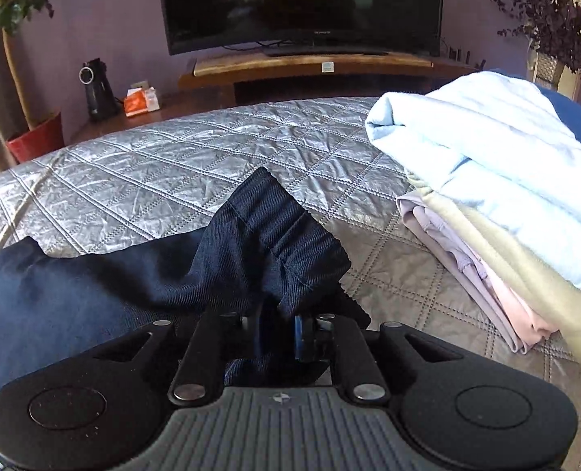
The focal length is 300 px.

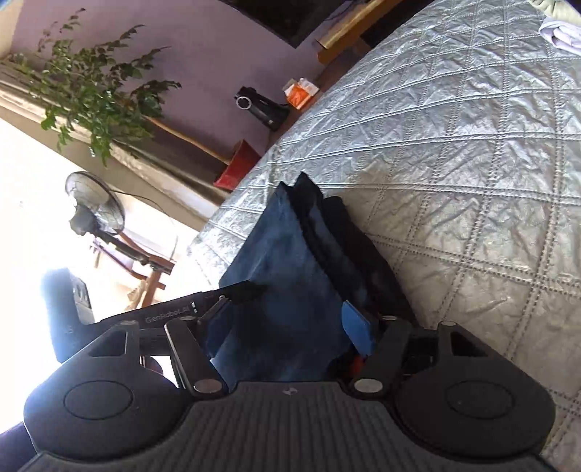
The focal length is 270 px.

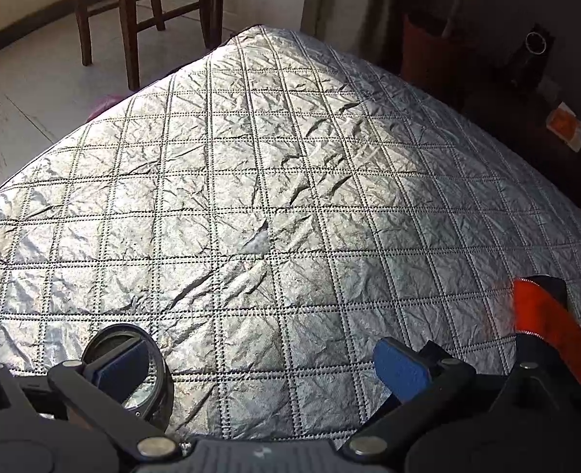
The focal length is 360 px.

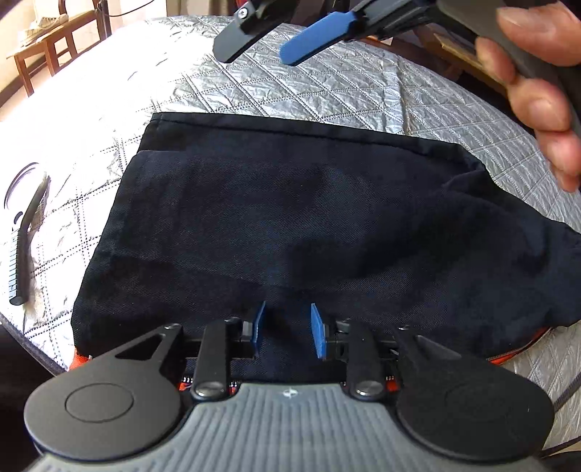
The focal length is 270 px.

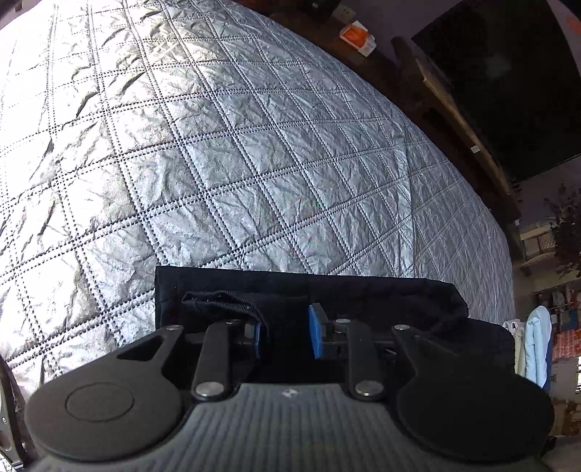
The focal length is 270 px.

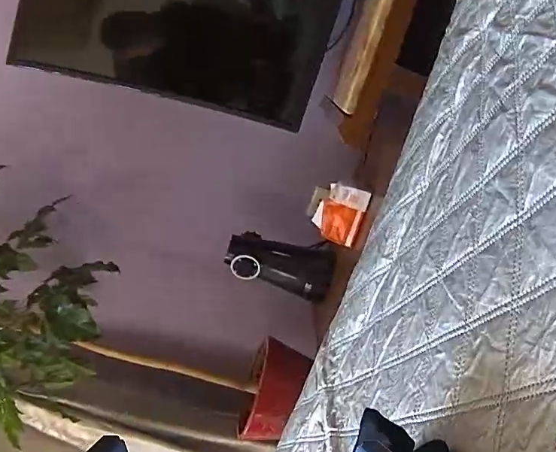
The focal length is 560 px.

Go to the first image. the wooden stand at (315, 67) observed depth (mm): 856
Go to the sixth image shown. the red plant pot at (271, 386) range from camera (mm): 1191
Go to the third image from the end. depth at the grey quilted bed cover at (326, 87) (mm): 340
